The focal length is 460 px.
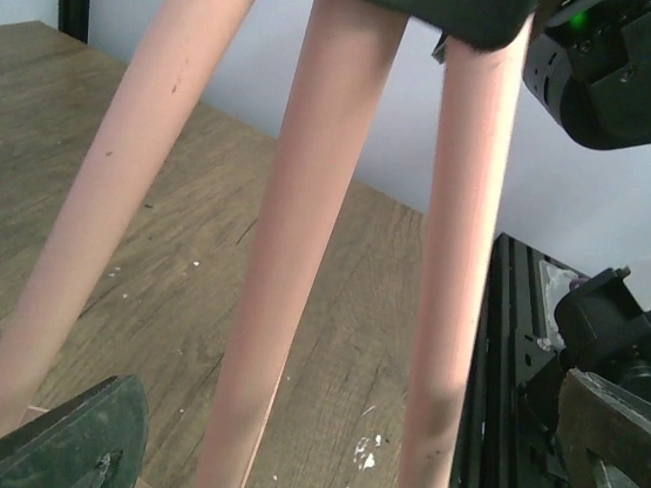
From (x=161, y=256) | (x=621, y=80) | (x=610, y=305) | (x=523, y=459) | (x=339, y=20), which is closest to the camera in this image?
(x=339, y=20)

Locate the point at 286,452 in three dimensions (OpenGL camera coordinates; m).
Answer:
(-0.027, -0.143, -0.320)

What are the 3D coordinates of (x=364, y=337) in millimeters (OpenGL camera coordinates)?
(36, -86, -426)

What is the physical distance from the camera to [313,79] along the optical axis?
9.0cm

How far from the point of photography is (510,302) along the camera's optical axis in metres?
0.551

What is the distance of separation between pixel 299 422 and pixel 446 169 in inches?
11.56

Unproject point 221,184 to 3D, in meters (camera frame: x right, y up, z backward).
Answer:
(-0.118, 0.067, -0.528)

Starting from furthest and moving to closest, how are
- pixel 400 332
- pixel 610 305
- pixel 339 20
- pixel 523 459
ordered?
pixel 400 332, pixel 523 459, pixel 610 305, pixel 339 20

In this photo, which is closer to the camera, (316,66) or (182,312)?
(316,66)

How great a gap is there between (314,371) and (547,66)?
276 millimetres

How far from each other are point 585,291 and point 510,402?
130 mm

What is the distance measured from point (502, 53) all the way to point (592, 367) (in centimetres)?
32.4

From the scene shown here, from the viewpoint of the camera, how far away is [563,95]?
0.665 feet

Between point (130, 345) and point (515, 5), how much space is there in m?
0.339

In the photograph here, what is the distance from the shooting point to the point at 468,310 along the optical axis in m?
0.093

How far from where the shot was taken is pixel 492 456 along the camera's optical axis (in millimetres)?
374

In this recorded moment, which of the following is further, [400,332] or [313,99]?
[400,332]

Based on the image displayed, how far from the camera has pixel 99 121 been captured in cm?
53.9

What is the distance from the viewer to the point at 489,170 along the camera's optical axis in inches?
3.38

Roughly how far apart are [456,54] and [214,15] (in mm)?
45

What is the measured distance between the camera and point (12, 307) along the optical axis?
333 mm

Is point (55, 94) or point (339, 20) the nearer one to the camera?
point (339, 20)

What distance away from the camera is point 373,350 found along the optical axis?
41.8 centimetres
